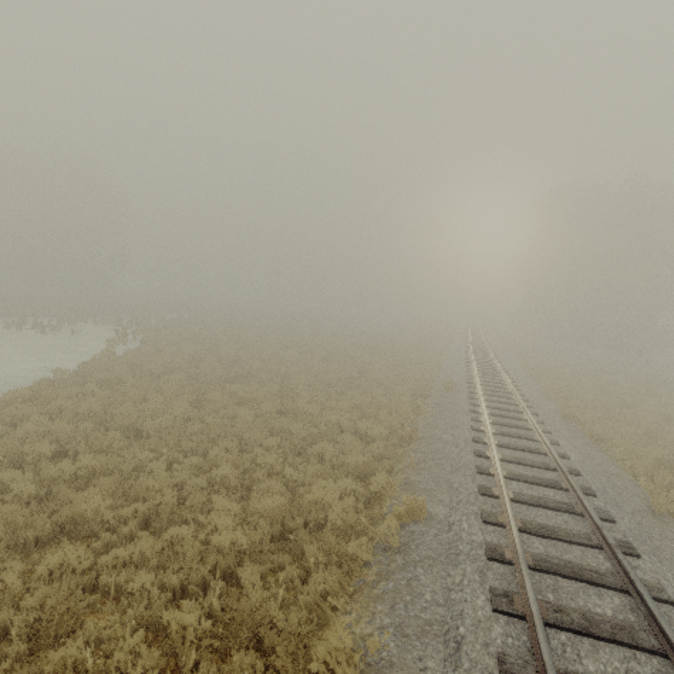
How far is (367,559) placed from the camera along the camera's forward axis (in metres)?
7.50

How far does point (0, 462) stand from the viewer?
9.21m

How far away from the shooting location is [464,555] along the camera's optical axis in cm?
747

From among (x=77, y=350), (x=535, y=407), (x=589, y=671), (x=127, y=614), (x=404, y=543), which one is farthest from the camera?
(x=77, y=350)

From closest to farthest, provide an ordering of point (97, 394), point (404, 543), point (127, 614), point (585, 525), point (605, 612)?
point (127, 614), point (605, 612), point (404, 543), point (585, 525), point (97, 394)

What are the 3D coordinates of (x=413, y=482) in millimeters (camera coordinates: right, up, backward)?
(1692, -3241, -10520)

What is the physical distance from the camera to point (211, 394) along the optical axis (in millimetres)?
16171

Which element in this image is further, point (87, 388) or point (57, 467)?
point (87, 388)

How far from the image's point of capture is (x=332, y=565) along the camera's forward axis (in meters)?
7.33

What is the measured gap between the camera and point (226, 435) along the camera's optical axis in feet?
39.4

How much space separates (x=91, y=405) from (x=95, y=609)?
7893mm

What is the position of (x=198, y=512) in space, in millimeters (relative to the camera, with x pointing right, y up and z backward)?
(-2525, -3161, -8450)

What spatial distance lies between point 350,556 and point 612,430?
14119 mm

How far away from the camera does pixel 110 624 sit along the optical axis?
6082 mm

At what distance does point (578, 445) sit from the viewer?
1463 centimetres

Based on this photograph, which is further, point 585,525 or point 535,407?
point 535,407

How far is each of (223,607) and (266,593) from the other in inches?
23.0

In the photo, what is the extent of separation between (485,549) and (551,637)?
175cm

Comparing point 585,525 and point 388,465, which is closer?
point 585,525

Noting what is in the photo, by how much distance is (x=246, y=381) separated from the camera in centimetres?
1871
